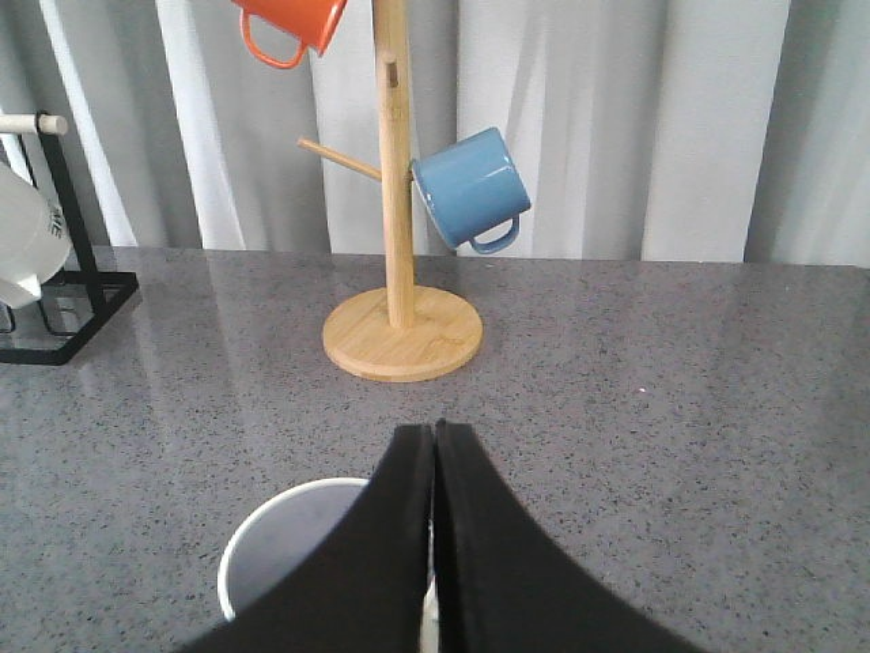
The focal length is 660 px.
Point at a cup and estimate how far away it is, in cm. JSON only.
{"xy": [469, 184], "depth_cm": 45.7}
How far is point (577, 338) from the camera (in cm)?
54.1
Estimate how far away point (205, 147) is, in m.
0.65
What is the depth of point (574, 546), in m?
0.37
